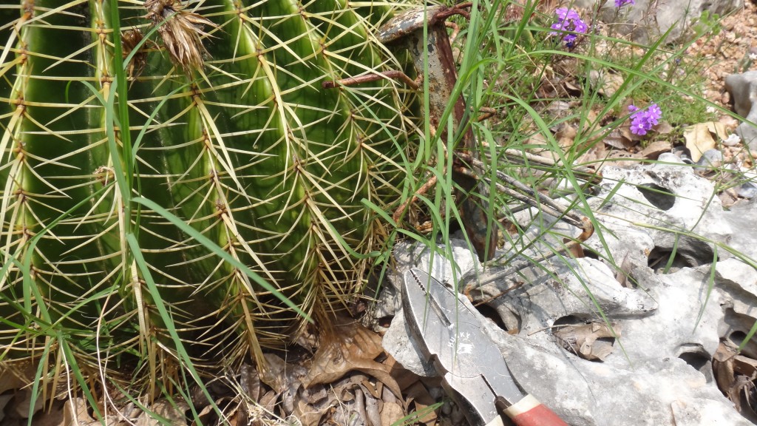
How far into the scene is pixel (261, 101), counting from the camera?
A. 43.4cm B. 25.7cm
Answer:
A. 43.4cm
In this picture, how far from the camera is the dried flower remnant on cactus at (137, 56)?
A. 20.3cm B. 41.5cm
Answer:
B. 41.5cm
From this vantage point, how far off is the rusty metal object?
A. 99.3cm B. 12.4cm C. 24.8cm D. 49.6cm
Answer:
D. 49.6cm
Give me the range from the camera to pixel (197, 191).
A. 43.4cm B. 197.4cm C. 119.1cm D. 71.9cm
Answer:
A. 43.4cm
For this image, is the dry brown leaf at (349, 356) less than 100cm away from the camera?
A. No B. Yes
Answer:
B. Yes
Depth to pixel (92, 276), please.
A. 45.3cm B. 81.7cm
Answer:
A. 45.3cm
Find the distance between pixel (390, 178) and the camera.
A. 204.8cm B. 102.6cm C. 25.7cm D. 51.4cm
Answer:
D. 51.4cm
